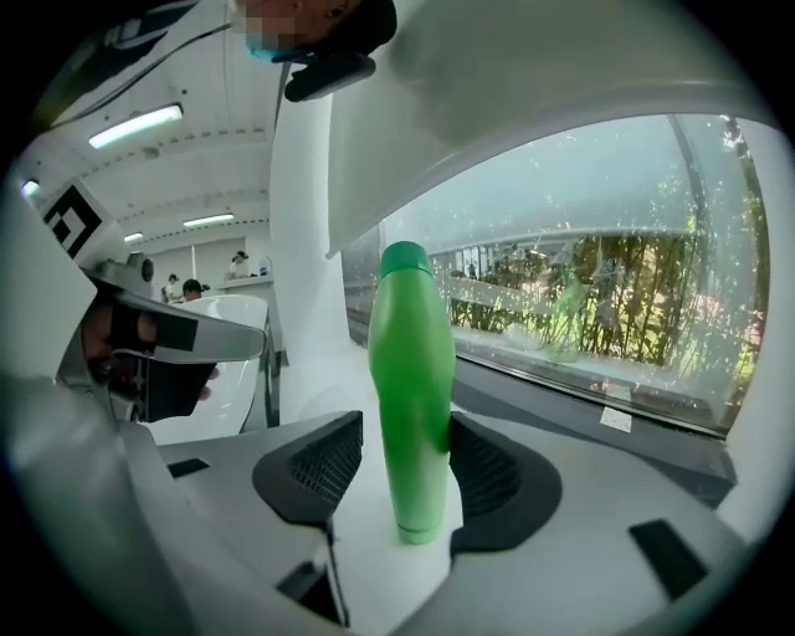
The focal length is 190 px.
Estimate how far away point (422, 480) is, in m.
0.093
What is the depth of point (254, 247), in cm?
444.8
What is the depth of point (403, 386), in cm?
9.0
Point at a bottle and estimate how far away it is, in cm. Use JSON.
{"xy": [410, 340], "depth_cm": 9.0}
